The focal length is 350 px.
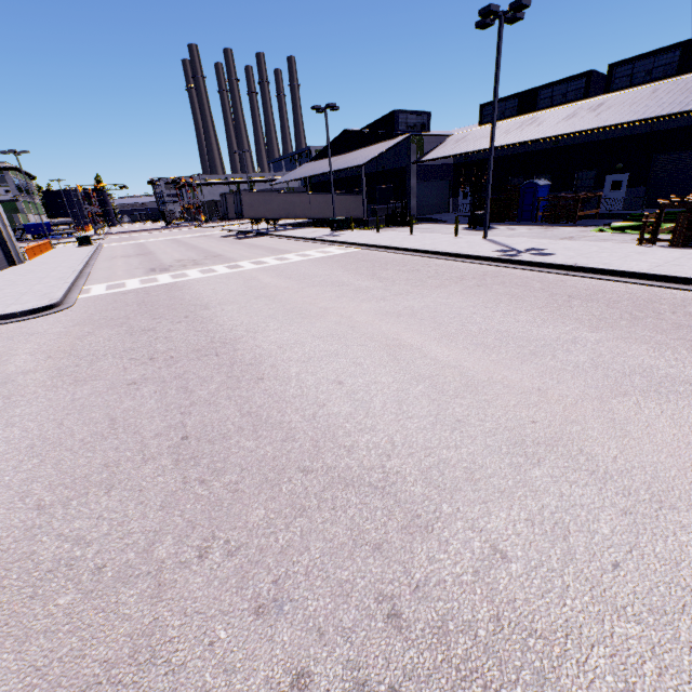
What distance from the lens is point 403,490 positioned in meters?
3.77

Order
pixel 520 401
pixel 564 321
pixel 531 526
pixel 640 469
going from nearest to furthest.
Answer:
pixel 531 526 < pixel 640 469 < pixel 520 401 < pixel 564 321

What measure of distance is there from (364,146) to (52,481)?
43920 mm

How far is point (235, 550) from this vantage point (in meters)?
3.26

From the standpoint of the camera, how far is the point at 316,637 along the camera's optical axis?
2.56m

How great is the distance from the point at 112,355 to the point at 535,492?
29.1 ft

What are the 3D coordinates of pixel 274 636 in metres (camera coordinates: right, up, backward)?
(-0.54, -2.17, -2.59)

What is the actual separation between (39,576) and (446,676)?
3.59 m

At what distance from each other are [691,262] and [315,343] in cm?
1221

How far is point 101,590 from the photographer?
3.01 m

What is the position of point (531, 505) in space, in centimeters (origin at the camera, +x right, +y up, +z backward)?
(186, -160, -346)

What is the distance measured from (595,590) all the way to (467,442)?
187 centimetres

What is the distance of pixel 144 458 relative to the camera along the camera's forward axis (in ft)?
15.1

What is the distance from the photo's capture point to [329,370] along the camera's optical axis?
6.56 meters

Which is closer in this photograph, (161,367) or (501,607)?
(501,607)

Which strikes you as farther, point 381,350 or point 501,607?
point 381,350

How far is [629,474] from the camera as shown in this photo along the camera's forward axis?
3.73 meters

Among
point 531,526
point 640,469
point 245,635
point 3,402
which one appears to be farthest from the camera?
point 3,402

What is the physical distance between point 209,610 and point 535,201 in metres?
30.6

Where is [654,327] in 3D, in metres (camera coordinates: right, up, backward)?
(6.42, 0.39, -7.20)

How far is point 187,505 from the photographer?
3812 millimetres

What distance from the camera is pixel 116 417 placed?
18.4 feet

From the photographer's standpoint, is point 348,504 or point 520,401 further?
point 520,401
